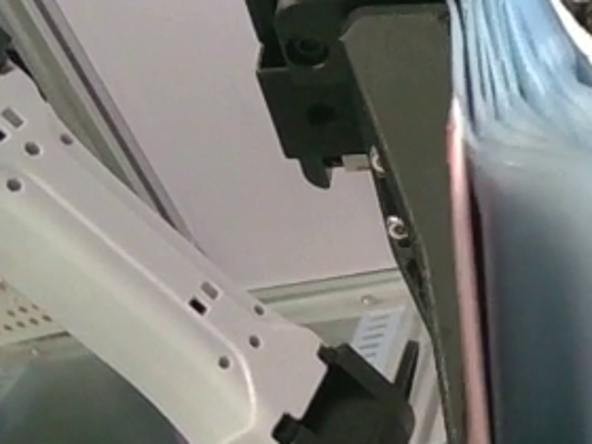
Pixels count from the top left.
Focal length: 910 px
**Judge whether pixel (x=235, y=256) lies more than 40cm away from the camera.**
Yes.

**Judge whether pixel (x=333, y=375) lies more than 20cm away from the camera.**
Yes.

**Judge whether pixel (x=533, y=39) lies more than 3.6cm away from the camera.**
Yes.

**Judge whether pixel (x=108, y=197) lies more than 20cm away from the camera.**
Yes.

**Judge whether pixel (x=106, y=385) lies more than 40cm away from the camera.**
Yes.

**Judge whether pixel (x=301, y=102) lies more than 32cm away from the camera.**
No.

**Estimate how far from the lens pixel (x=17, y=206) is.**
38.4cm.

**how far is it pixel (x=301, y=102) to pixel (x=533, y=39)**
10.3cm.

